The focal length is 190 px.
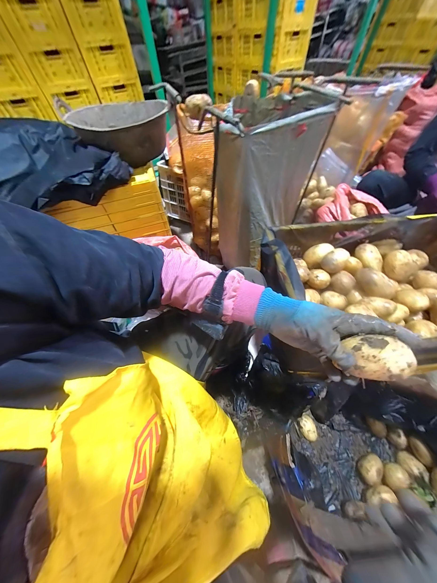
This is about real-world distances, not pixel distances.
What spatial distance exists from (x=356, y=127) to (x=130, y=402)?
4.630 ft

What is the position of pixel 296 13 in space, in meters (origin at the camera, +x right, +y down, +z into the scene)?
(0.665, -2.363, 1.593)

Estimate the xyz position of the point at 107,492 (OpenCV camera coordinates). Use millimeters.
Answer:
(-108, 194, 182)

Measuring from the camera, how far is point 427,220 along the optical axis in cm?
59.5

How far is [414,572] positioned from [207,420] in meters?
0.368

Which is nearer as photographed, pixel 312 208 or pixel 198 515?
pixel 198 515

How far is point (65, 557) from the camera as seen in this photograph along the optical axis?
0.479 feet

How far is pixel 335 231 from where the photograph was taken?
0.606 m

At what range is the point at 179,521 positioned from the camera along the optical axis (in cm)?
26.8

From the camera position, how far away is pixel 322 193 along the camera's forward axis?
101.4 cm

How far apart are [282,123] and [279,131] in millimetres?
21

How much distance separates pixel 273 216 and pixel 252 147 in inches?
9.39

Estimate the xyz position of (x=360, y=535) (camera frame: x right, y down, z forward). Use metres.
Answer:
(0.159, 0.271, 0.209)

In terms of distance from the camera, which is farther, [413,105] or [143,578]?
[413,105]

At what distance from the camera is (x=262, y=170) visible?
538 mm

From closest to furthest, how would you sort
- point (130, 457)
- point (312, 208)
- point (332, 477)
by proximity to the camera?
point (130, 457) < point (332, 477) < point (312, 208)

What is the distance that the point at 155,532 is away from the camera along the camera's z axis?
25.1 centimetres

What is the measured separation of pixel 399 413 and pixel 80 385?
77.0cm

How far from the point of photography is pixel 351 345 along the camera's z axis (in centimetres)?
24.3

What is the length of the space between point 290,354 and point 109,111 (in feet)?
3.881

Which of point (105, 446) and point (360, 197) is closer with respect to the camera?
point (105, 446)

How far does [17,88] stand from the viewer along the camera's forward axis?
1642 mm

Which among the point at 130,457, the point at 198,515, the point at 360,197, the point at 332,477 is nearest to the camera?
the point at 130,457
